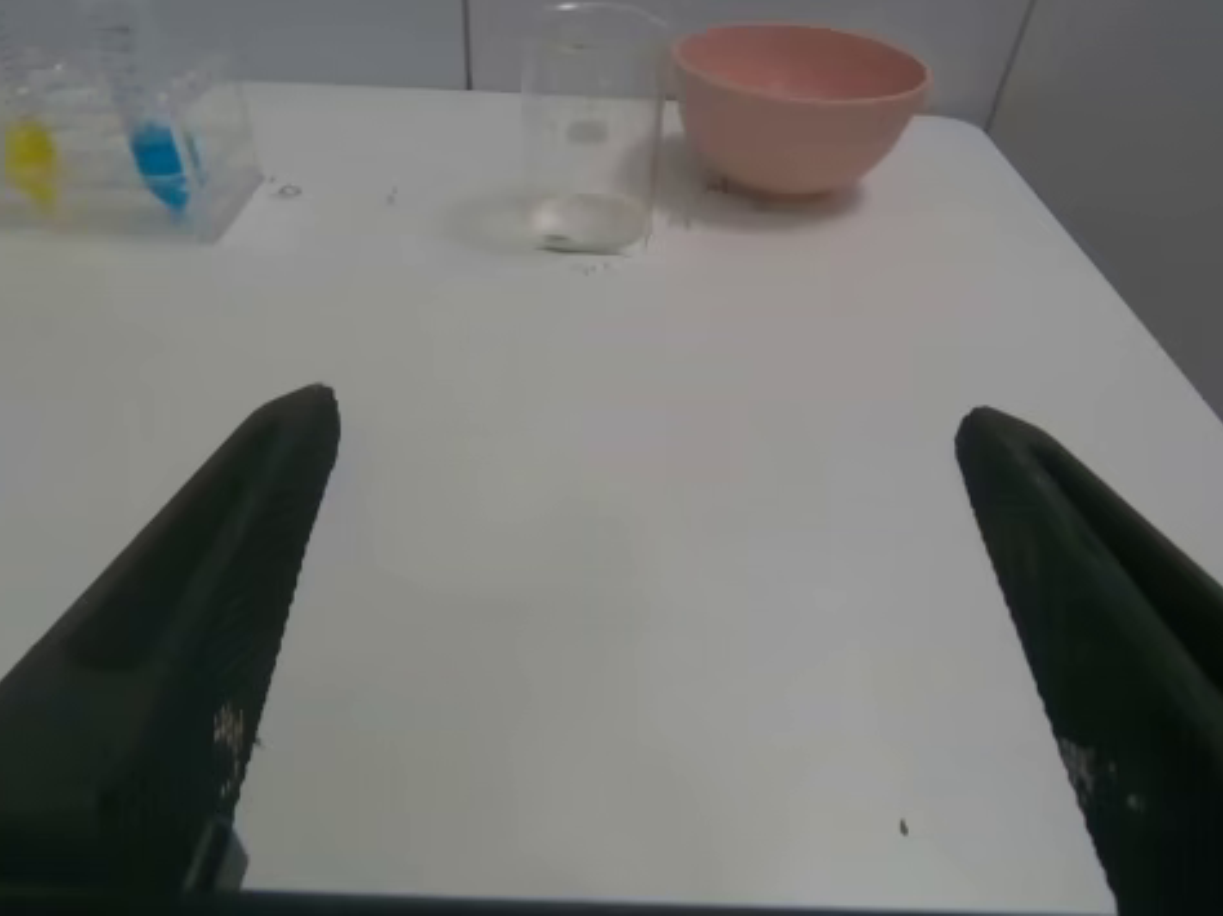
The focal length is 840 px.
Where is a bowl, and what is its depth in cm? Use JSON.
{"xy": [816, 132], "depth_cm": 44.6}
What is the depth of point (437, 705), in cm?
24.5
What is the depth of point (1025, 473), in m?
0.099
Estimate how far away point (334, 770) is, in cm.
22.9
